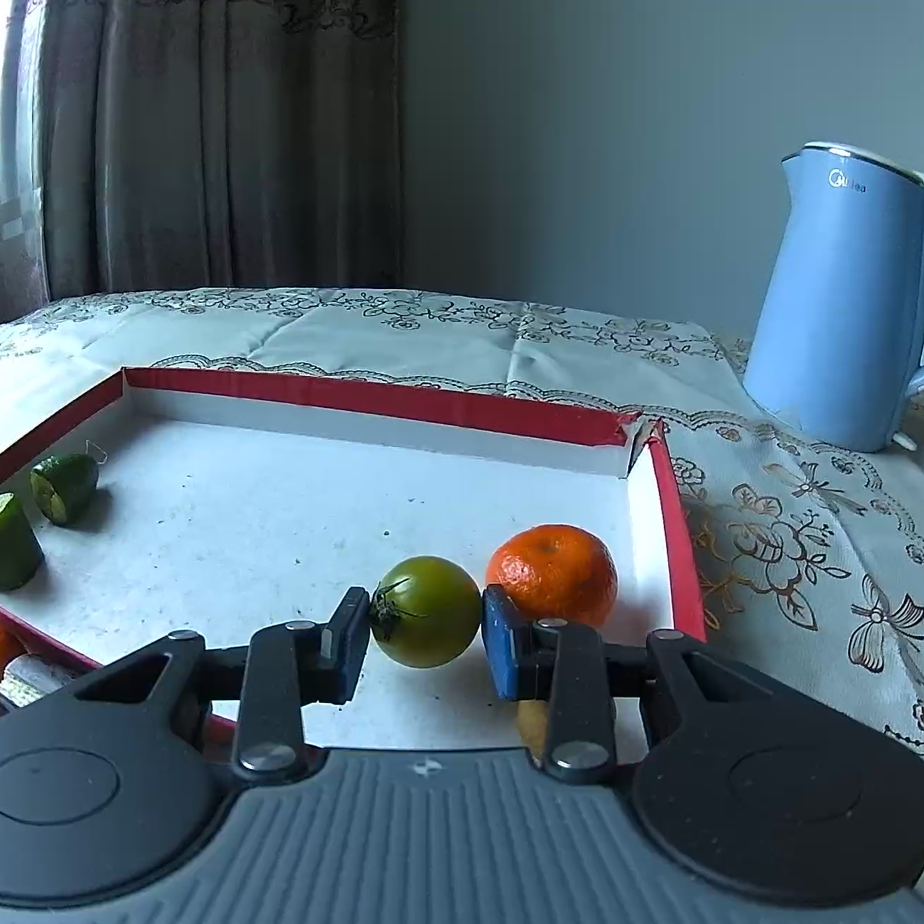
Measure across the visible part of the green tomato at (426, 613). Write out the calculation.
Physical span ≈ 2.9 cm
Endpoints: (426, 556), (426, 669)
Apparent span = 669 − 556 = 113 px
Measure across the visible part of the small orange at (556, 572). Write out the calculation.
Physical span ≈ 4.4 cm
Endpoints: (488, 564), (618, 581)
Apparent span = √((618 − 488)² + (581 − 564)²) = 131 px
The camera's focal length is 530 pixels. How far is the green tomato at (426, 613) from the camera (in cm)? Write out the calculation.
Distance = focal length × physical span ÷ apparent span = 530 × 2.9 ÷ 113 = 13.6 cm
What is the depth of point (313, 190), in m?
1.05
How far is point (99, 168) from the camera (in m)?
0.61
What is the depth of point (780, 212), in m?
0.74
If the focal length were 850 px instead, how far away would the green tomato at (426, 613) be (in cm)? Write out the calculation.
Distance = focal length × physical span ÷ apparent span = 850 × 2.9 ÷ 113 = 21.8 cm
